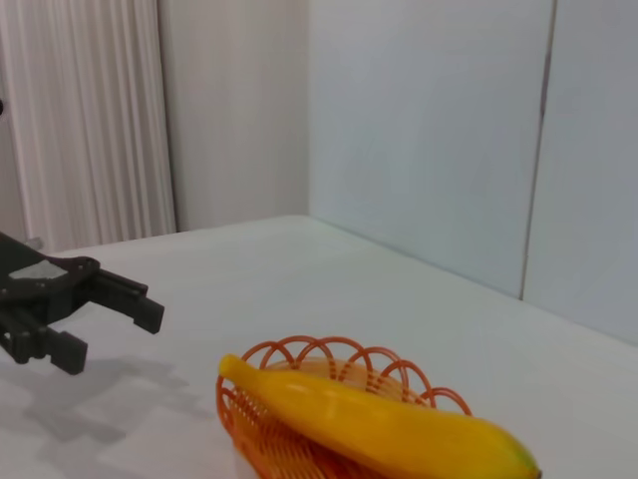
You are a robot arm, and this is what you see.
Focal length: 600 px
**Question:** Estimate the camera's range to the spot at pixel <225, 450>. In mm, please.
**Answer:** The spot at pixel <225, 450> sits about 377 mm away.

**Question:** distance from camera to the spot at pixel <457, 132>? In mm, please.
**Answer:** It's roughly 640 mm from the lens.

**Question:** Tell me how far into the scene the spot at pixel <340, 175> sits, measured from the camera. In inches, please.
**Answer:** 33.1 in from the camera.

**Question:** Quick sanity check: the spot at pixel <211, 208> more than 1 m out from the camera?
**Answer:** yes

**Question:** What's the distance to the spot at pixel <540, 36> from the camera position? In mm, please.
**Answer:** Depth: 541 mm.

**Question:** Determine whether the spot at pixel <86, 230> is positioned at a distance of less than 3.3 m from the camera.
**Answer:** yes

